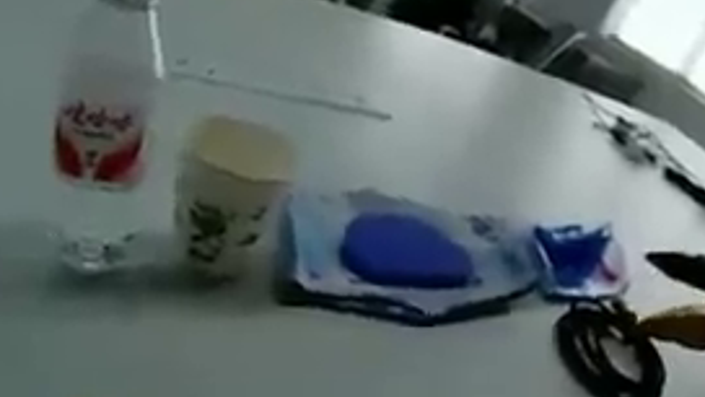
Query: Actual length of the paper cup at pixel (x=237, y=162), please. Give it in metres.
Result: 0.094 metres
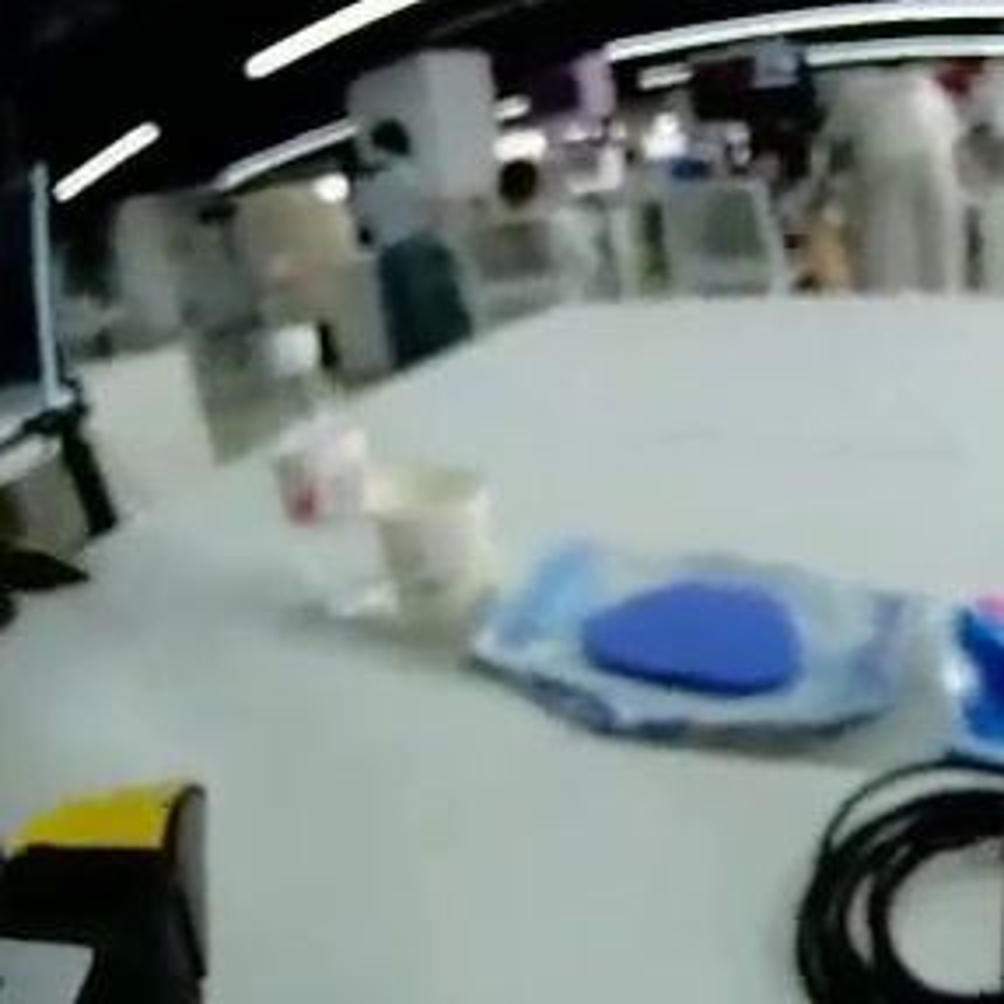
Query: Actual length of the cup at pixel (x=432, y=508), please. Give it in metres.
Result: 0.088 metres
